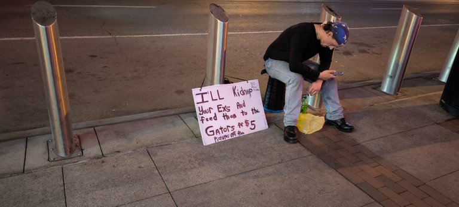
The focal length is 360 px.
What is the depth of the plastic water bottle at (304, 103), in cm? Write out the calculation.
Edges: (305, 95), (303, 113)
Physical size: about 22.4 cm
Apparent size = sqrt((305 - 303)^2 + (113 - 95)^2) = 18 px
Distance from the camera = focal length * physical size / apparent size = 360 * 22.4 / 18 = 448.0 cm
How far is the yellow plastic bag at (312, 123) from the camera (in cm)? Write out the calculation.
Edges: (297, 123), (324, 123)
Physical size: about 31.3 cm
Apparent size = 324 - 297 = 27 px
Distance from the camera = focal length * physical size / apparent size = 360 * 31.3 / 27 = 417.3 cm
